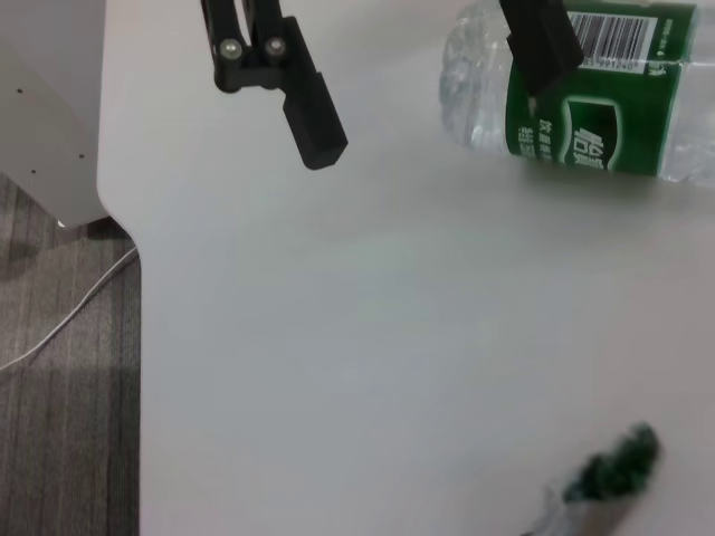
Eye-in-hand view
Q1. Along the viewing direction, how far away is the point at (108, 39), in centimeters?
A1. Roughly 41.4 centimeters from the viewpoint.

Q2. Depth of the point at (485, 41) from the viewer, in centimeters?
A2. 25.1 centimeters, roughly.

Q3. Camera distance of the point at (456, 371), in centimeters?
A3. Its depth is about 24.4 centimeters.

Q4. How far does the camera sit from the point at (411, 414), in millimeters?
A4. I'd say 240 millimeters.

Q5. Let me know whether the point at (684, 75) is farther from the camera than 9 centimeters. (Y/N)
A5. Y

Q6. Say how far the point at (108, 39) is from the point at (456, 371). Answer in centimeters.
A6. ~30.9 centimeters

